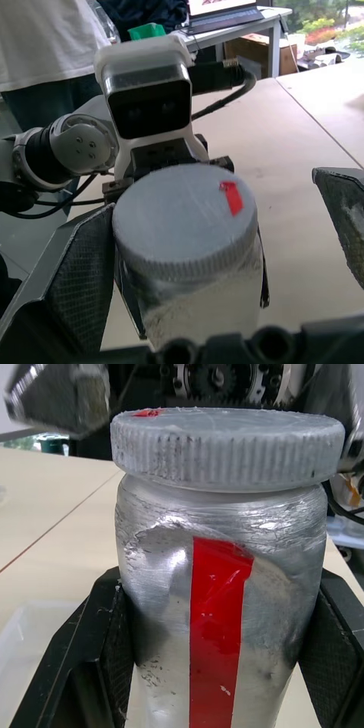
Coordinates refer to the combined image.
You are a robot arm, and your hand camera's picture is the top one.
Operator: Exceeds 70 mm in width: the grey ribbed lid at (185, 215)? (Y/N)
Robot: N
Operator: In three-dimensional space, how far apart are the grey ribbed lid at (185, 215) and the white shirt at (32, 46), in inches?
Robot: Looks like 41.3 in.
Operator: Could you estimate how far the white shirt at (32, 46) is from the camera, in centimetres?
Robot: Approximately 91.8 cm.
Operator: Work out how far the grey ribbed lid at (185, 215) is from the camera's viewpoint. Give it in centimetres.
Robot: 9.1 cm from the camera.
